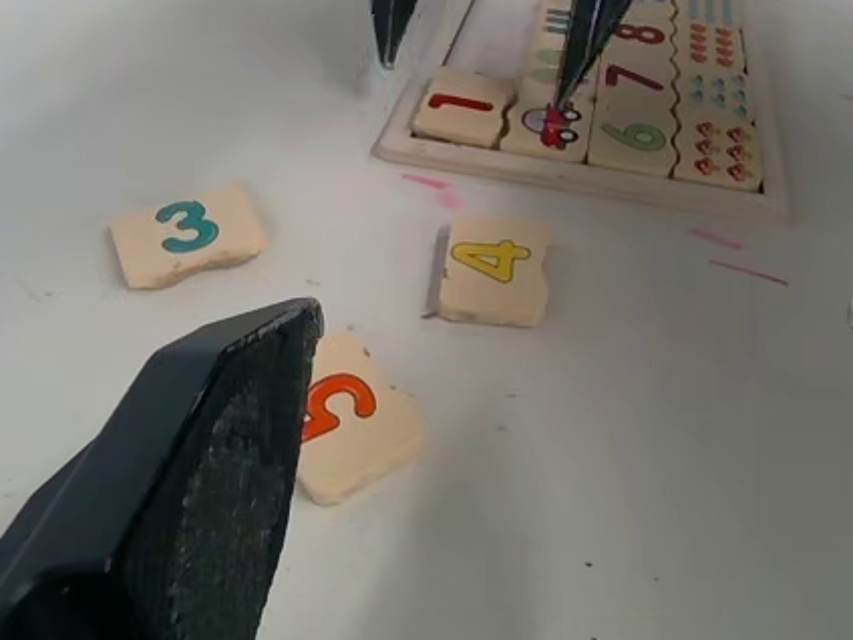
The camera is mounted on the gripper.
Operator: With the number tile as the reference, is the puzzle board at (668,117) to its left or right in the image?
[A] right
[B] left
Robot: A
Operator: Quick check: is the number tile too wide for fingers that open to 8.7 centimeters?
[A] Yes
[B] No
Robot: B
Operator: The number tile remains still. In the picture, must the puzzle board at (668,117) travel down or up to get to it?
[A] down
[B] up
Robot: A
